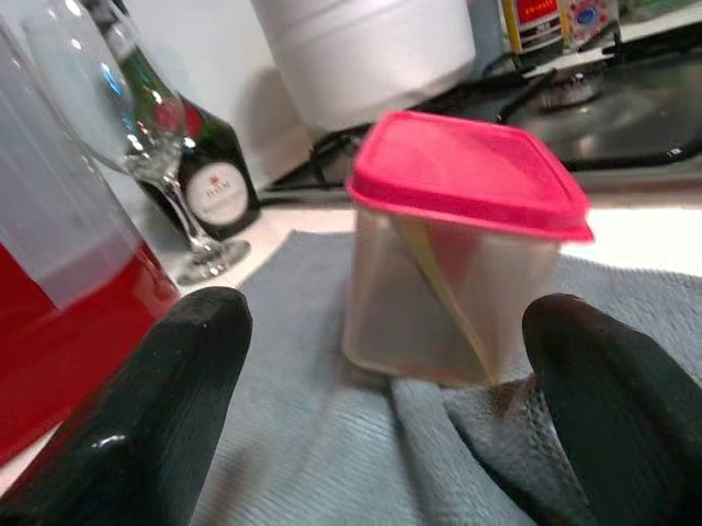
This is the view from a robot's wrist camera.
- Depth to the container near 461,240, please. (in cm) Reply in plain English.
- The camera is 11.0 cm from the container near 461,240.
- Say whether point 446,145 is located less than 8 cm from the camera that shot this. Reply YES or NO.
- NO
- For point 455,179 and point 189,424, which is farther from the camera? Reply in plain English.
- Point 455,179 lies farther out.
- In this picture, how far from the camera is point 563,505, in cm? Reply in plain English.
- Looks like 9.1 cm.
- Okay, point 590,410 versus point 23,285: which one's closer to the camera? Reply in plain English.
- It looks like point 590,410 is nearer.
- Point 359,218 is how far from the camera, in cm? Reply in plain English.
- 11.9 cm.
